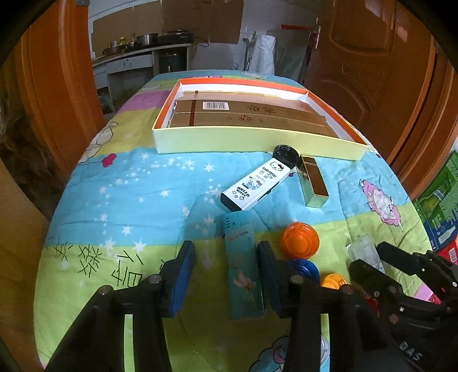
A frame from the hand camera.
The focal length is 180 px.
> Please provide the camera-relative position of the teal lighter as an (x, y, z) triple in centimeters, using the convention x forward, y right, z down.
(9.8, 1.1, 5.8)
